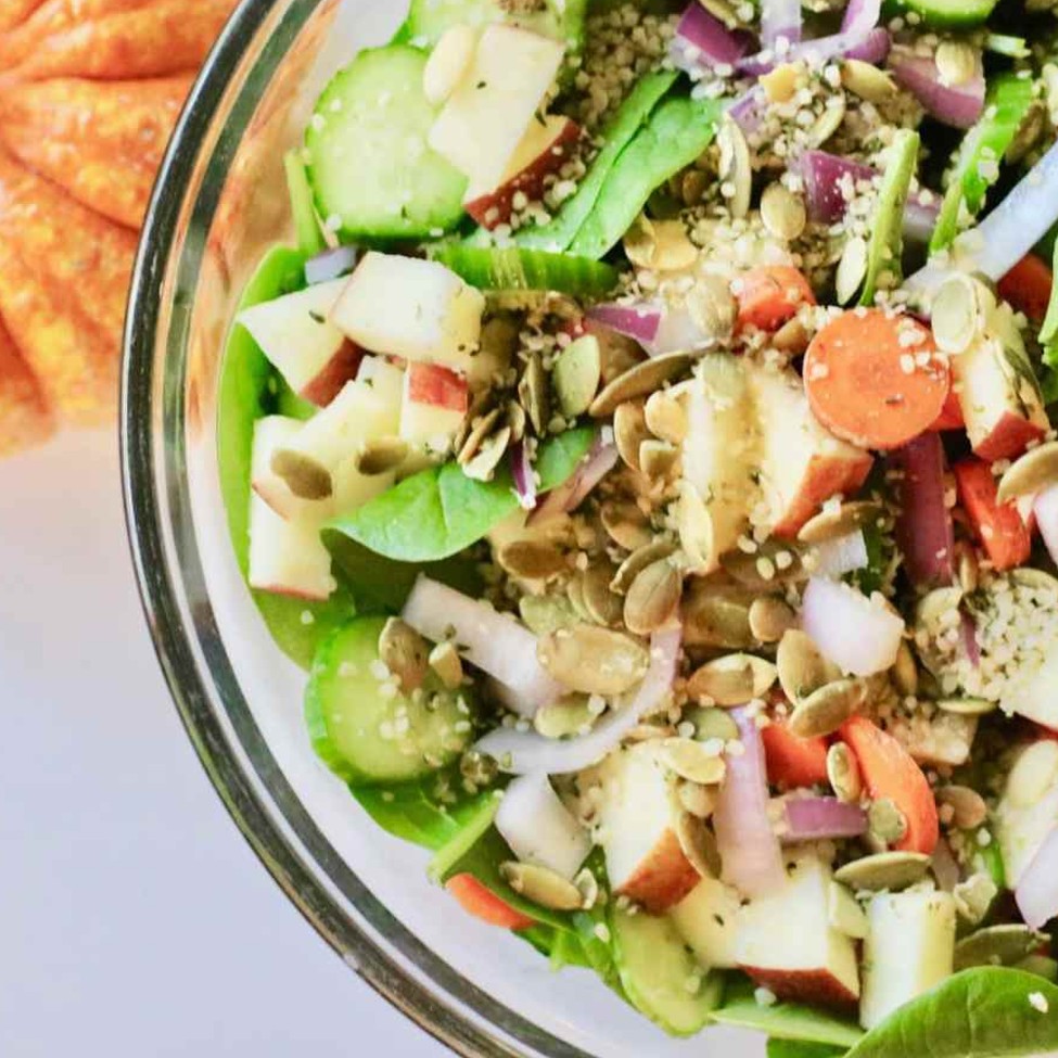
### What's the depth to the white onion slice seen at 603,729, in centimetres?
Looks like 47.4cm.

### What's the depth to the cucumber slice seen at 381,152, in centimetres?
Looks like 47.8cm.

